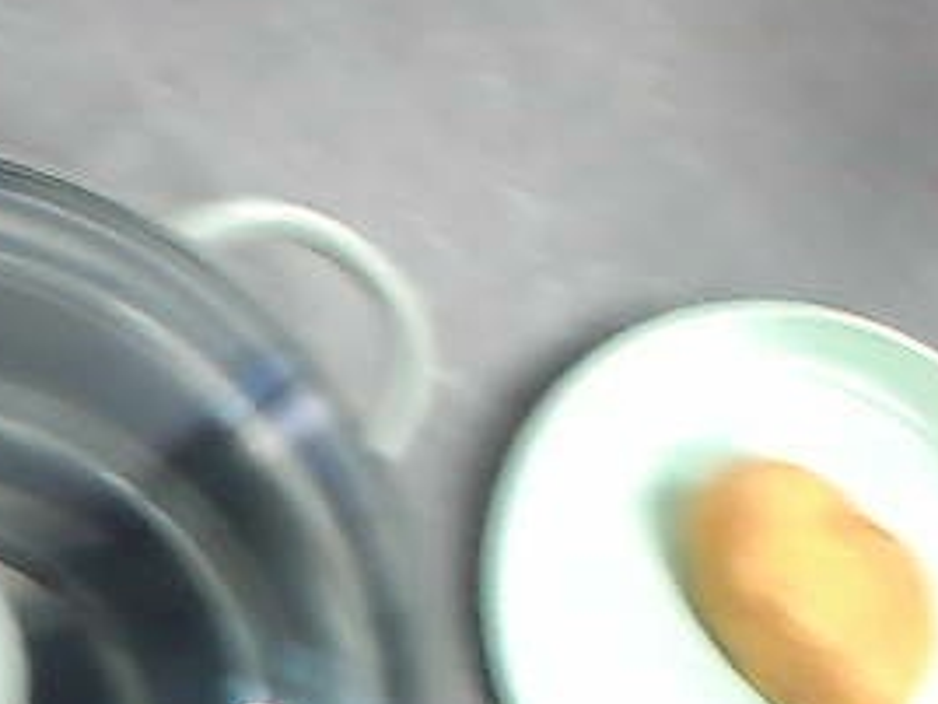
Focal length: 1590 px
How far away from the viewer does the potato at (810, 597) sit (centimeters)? 45.6 centimeters
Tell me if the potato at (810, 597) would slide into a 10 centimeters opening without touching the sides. Yes
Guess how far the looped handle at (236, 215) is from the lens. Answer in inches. 14.4 inches
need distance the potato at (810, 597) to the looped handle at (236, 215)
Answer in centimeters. 20.0 centimeters
